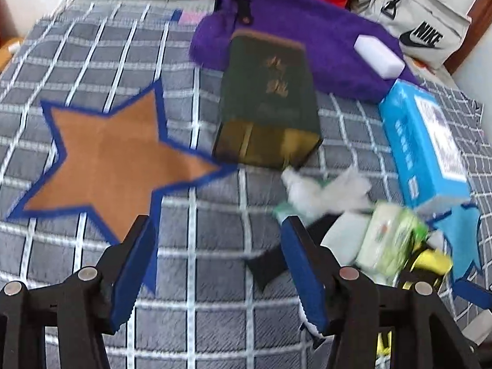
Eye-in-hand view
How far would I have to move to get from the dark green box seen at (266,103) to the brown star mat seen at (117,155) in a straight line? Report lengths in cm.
Approximately 13.0cm.
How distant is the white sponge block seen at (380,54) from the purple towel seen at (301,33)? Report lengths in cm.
13.5cm
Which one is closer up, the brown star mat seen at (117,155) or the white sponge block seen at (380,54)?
The brown star mat is in front.
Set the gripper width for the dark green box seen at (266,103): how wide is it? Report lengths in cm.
8.0cm wide.
